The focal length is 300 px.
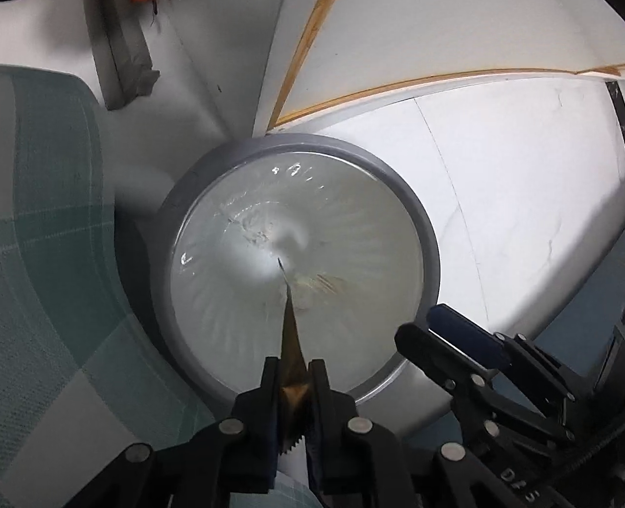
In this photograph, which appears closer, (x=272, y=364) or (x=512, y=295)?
(x=272, y=364)

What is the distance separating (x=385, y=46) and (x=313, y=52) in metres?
0.069

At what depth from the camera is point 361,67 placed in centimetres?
23.0

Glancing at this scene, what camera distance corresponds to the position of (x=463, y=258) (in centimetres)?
48.0

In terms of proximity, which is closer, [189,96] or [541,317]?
[189,96]

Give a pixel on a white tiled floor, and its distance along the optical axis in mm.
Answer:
(513, 182), 495 mm

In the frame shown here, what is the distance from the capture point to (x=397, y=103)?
413mm

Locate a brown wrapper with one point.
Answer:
(290, 334)

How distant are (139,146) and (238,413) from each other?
1.214 ft

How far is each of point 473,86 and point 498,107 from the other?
0.074 meters

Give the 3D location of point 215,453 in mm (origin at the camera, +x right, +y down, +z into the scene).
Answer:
(-22, 46, 56)

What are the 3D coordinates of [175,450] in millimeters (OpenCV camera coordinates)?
(-35, 50, 60)

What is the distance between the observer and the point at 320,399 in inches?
3.31

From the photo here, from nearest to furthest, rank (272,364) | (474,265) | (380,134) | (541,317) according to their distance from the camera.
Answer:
1. (272,364)
2. (380,134)
3. (474,265)
4. (541,317)

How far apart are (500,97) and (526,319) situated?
0.483 meters

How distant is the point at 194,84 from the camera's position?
33.5 centimetres

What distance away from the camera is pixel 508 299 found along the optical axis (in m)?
0.526

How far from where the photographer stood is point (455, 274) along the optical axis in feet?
1.572

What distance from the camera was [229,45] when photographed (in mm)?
179

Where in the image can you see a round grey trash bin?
[428, 250]
